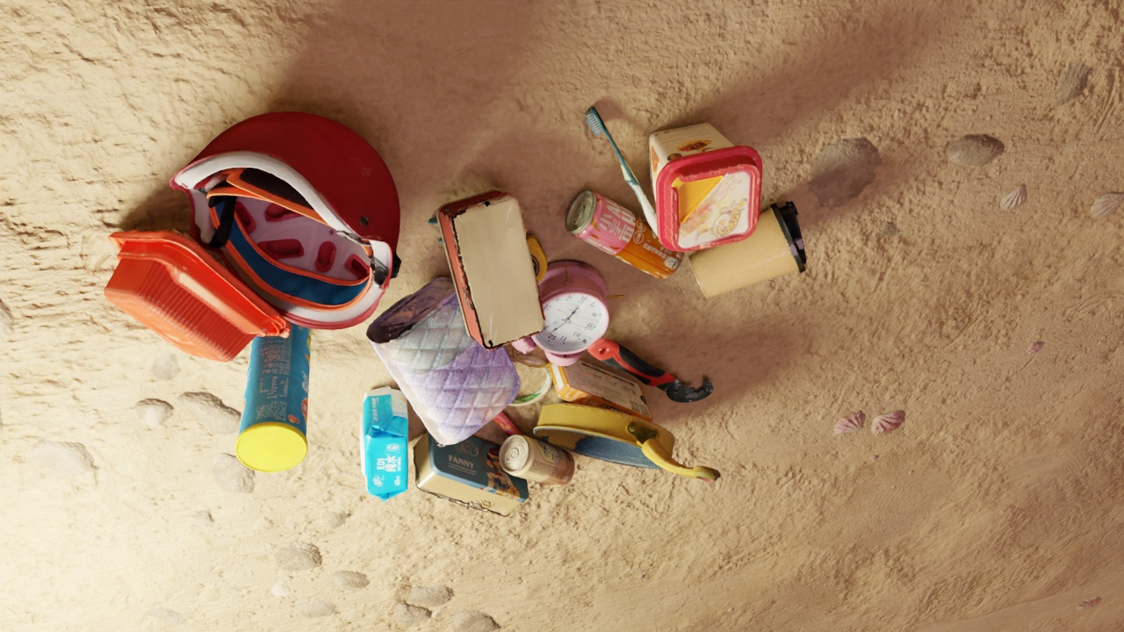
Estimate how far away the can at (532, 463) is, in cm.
117.4
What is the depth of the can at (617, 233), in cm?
96.6
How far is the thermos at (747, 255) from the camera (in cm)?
100.8
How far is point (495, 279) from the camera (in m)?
0.87
